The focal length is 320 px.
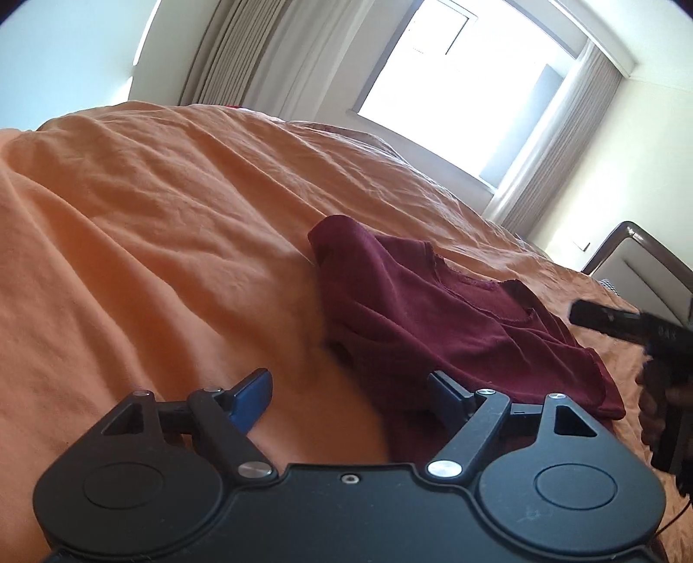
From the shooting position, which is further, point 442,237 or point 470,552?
point 442,237

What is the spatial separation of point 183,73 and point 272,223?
2.459 meters

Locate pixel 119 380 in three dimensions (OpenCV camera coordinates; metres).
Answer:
(-0.082, 0.029, 0.091)

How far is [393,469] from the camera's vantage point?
0.061 meters

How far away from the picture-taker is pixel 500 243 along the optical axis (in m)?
0.666

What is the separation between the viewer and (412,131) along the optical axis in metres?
2.655

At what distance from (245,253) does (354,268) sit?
0.253 feet

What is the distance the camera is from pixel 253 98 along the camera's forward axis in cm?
204.2

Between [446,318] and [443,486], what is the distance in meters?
0.202

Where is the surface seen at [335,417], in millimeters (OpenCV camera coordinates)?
(-9, 63, 162)

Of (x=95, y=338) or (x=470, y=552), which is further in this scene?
(x=95, y=338)

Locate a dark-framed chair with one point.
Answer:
(641, 264)

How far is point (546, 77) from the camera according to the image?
7.191 feet

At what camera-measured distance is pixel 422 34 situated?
2.237m

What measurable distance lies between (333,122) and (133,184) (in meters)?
2.450

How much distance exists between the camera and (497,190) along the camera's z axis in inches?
102.85

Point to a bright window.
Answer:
[455,87]

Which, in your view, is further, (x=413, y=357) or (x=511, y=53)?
(x=511, y=53)

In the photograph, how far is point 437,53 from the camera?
234.3 centimetres
